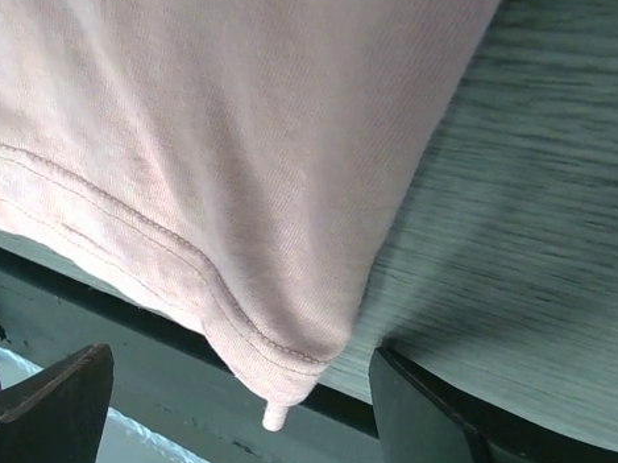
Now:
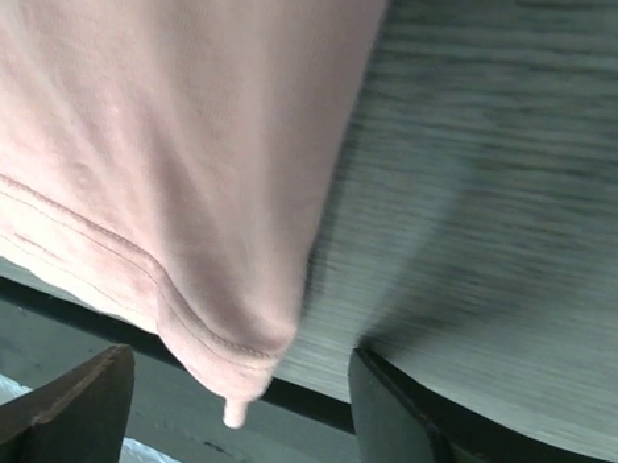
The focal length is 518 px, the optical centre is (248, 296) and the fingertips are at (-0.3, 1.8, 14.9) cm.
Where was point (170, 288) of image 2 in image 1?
[221, 287]
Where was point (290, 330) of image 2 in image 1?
[344, 337]
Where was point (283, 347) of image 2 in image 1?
[335, 354]
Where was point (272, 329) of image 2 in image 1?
[325, 335]
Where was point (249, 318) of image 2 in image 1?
[303, 323]
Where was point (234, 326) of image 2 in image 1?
[286, 330]
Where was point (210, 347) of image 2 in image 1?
[258, 349]
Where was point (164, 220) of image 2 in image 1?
[223, 219]
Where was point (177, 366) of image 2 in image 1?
[218, 365]
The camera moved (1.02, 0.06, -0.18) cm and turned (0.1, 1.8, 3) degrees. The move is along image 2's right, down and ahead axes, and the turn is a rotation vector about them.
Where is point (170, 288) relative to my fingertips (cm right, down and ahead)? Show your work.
Same point in image 1: (221, 287)
Lens distortion: small
With the camera's turn undone = (221, 287) rotated by (-0.1, -1.8, -3) degrees = (204, 290)
Shift in x = 204 - 170 = 34 px
Pixels from centre = 204 - 248 = -44 px
Depth = (focal length * move right - pixels from centre * move ahead) / shift = (518 * 1.02 - (-44) * (-0.18)) / 34 = (528.36 - 7.92) / 34 = 520.44 / 34 = 15.3 cm
Right of the camera = (x - centre x) * depth / focal length = (170 - 248) * 15.3 / 518 = -2.3 cm
Down from the camera = (y - centre y) * depth / focal length = (288 - 296) * 15.3 / 518 = -0.2 cm
From the fingertips = (right, down, depth) - fingertips = (-2.3, -0.2, 15.3) - (-0.3, 1.8, 14.9) = (-2.0, -2.0, 0.4) cm
Would closing now pinch that exact spot? no
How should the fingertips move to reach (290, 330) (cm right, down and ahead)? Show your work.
Same point in image 1: (344, 337)
Lens distortion: small
With the camera's turn undone = (344, 337) rotated by (-0.1, -1.8, -3) degrees = (329, 333)
Shift in x = 329 - 290 = 39 px
Pixels from centre = 329 - 248 = 81 px
Depth = (focal length * move right - pixels from centre * move ahead) / shift = (518 * 1.02 - 81 * (-0.18)) / 39 = (528.36 - (-14.58)) / 39 = 542.94 / 39 = 13.9 cm
Right of the camera = (x - centre x) * depth / focal length = (290 - 248) * 13.9 / 518 = 1.1 cm
Down from the camera = (y - centre y) * depth / focal length = (330 - 296) * 13.9 / 518 = 0.9 cm
From the fingertips = (right, down, depth) - fingertips = (1.1, 0.9, 13.9) - (-0.3, 1.8, 14.9) = (1.4, -0.9, -1.0) cm
Would closing now pinch that exact spot? maybe
